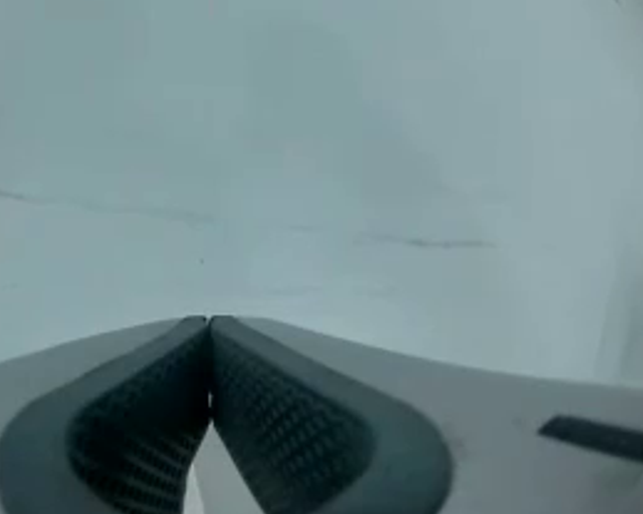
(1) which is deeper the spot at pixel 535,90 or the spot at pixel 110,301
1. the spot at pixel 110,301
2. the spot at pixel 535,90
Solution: 2.
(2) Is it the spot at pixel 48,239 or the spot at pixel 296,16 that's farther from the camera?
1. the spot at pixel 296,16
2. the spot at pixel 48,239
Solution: 1.
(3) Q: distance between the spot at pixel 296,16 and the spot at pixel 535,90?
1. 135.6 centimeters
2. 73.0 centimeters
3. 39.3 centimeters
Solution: 2.
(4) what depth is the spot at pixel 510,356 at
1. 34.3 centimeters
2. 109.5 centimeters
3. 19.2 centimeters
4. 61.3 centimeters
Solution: 2.
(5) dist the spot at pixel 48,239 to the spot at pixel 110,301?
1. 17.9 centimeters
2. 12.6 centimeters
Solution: 2.
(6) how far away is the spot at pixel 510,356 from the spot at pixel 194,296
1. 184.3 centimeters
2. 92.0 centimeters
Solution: 2.
